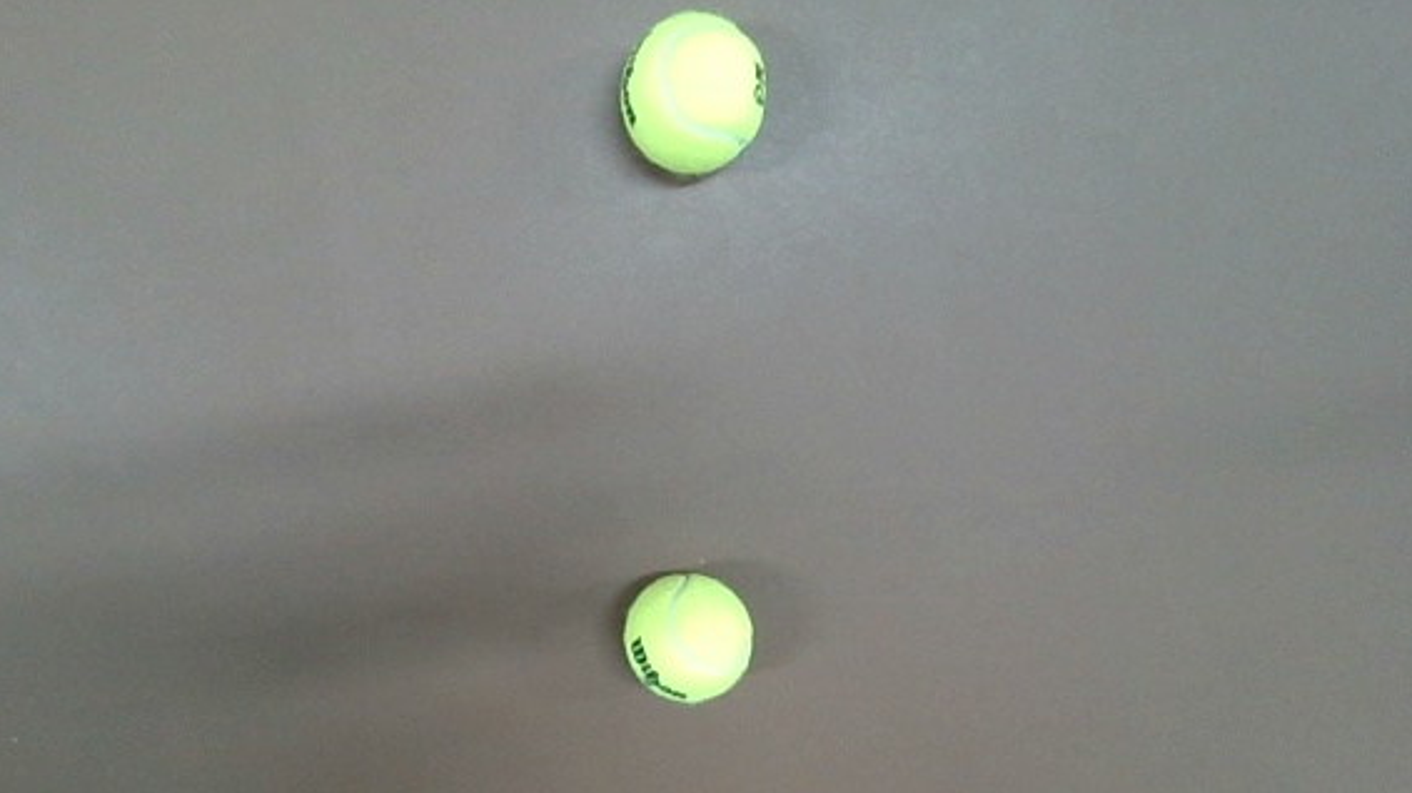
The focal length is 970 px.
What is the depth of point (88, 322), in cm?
49.6
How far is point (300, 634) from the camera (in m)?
0.545
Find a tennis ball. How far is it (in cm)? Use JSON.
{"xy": [694, 78], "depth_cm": 41.7}
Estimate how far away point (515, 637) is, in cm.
54.8
